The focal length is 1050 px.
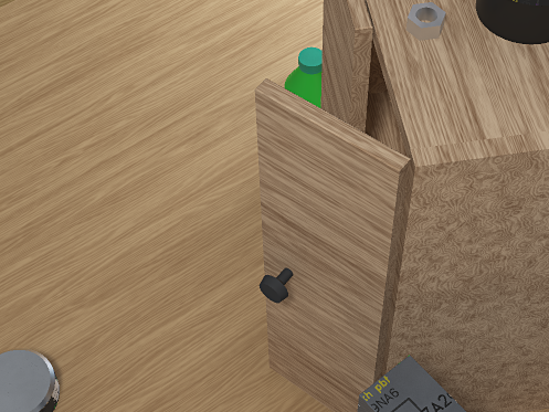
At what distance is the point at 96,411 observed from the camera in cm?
111.1

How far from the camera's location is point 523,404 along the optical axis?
1.086 metres

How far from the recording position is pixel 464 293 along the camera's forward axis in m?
0.876

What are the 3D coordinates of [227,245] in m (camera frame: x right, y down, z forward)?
(-0.056, 0.047, 1.228)

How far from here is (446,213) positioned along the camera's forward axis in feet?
2.540

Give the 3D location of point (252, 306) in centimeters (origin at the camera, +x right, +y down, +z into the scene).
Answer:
(-2.5, 11.3, 118.1)

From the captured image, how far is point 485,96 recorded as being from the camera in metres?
0.756

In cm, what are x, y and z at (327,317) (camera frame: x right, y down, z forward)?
(4.8, 10.1, 95.4)

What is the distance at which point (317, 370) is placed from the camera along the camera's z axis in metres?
1.054

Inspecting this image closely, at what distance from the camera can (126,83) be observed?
1379mm

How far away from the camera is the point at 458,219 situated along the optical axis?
2.568 ft

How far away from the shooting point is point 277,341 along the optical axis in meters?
1.069
